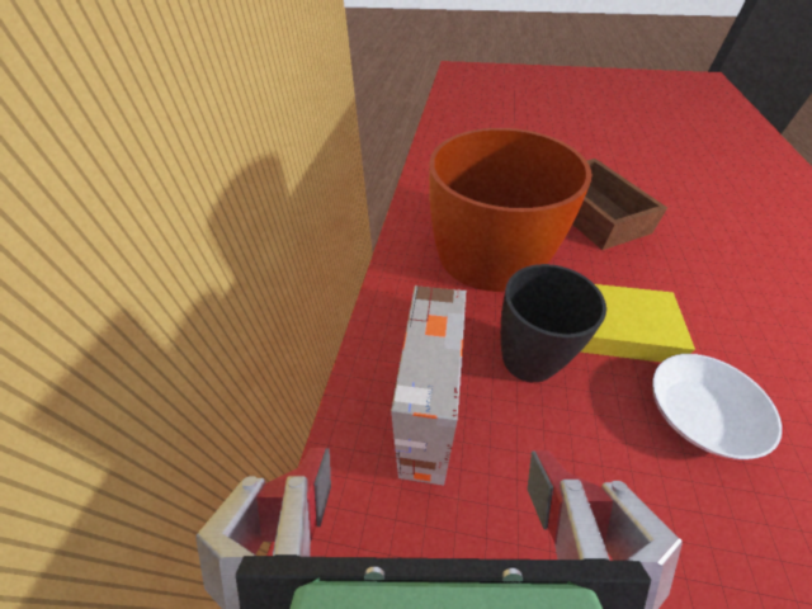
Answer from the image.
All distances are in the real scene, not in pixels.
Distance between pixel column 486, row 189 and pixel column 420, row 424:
353 mm
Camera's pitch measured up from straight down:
41°
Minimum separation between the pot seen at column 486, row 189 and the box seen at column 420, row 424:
106 mm
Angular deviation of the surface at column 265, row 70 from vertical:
0°
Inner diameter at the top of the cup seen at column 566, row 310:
72 mm
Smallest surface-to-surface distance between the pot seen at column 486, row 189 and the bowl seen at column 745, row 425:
141 mm
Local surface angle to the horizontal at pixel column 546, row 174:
86°
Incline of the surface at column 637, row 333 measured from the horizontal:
0°
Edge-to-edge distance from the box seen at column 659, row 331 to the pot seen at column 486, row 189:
32 mm
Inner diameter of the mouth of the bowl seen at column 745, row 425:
89 mm
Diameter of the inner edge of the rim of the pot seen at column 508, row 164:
148 mm
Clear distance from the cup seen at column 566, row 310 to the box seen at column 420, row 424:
40 mm
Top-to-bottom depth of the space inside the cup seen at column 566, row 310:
88 mm
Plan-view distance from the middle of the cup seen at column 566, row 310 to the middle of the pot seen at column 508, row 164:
155 mm
